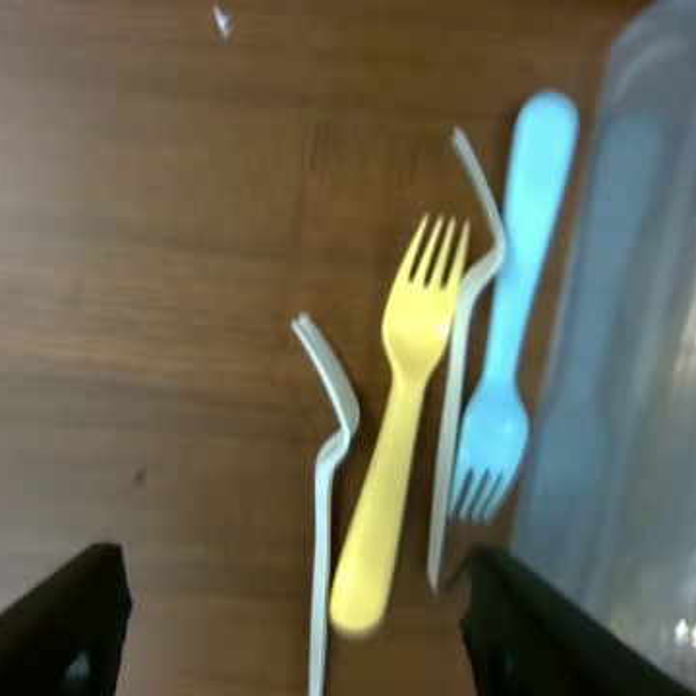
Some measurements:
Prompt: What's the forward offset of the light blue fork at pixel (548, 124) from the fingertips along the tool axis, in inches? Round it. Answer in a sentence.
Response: The along-axis distance from the fingertips to the light blue fork at pixel (548, 124) works out to 6in.

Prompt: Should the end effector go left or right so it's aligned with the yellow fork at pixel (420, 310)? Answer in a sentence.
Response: Measured against the claw, the yellow fork at pixel (420, 310) lies right.

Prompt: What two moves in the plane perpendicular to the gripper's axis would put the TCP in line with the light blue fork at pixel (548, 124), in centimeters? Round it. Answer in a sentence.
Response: The in-plane displacement from the gripper axis to the light blue fork at pixel (548, 124) amounts to 9cm right and 5cm up.

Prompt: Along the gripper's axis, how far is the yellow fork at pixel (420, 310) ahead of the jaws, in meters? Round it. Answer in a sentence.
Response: The approach depth from the fingertips to the yellow fork at pixel (420, 310) is about 0.14m.

